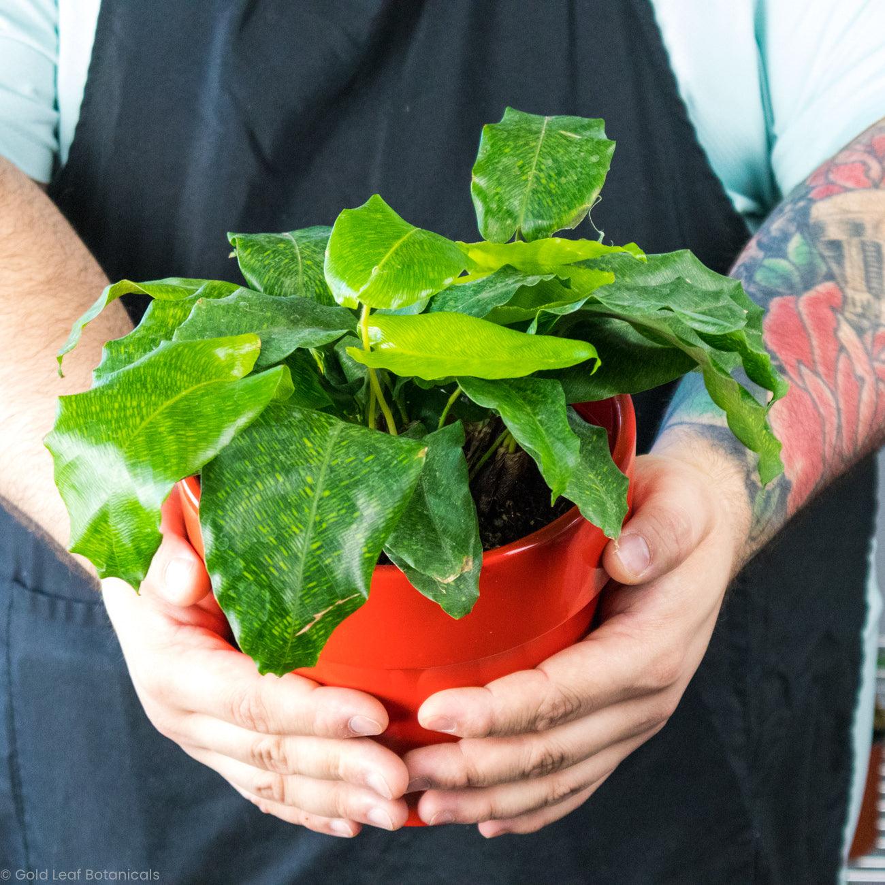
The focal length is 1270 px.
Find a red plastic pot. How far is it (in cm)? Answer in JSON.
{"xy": [496, 625], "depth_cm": 44.4}
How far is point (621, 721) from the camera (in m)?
0.515
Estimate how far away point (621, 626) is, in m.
0.496
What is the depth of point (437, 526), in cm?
39.5
